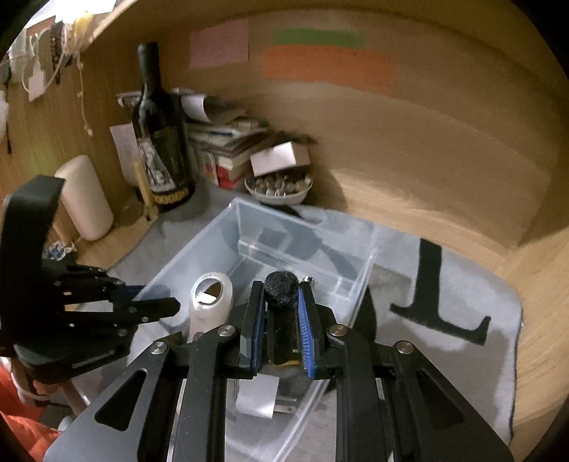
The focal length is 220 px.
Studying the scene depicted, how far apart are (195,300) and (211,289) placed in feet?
0.067

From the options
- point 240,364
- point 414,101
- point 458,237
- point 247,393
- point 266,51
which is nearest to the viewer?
point 240,364

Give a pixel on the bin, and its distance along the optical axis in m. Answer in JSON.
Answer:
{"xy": [249, 227], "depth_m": 0.258}

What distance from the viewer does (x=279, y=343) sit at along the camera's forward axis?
0.361 ft

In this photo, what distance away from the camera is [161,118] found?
22.7cm

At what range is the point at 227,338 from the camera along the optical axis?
74 millimetres

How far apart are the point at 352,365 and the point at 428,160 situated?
1.039ft

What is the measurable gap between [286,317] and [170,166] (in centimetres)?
25.9

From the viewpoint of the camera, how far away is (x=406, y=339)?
7.62 inches

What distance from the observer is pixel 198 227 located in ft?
1.029

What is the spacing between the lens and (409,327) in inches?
7.98

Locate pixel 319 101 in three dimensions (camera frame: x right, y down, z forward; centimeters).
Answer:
(6.2, -20.6, 28.6)

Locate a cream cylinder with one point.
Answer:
(85, 199)

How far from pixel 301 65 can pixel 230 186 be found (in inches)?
8.83

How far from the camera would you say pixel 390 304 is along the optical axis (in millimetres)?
227

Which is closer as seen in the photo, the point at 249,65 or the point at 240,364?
the point at 240,364

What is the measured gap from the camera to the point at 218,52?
28.7 centimetres

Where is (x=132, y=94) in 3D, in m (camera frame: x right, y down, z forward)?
(-0.253, -0.246, 0.258)

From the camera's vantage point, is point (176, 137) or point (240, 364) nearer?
point (240, 364)
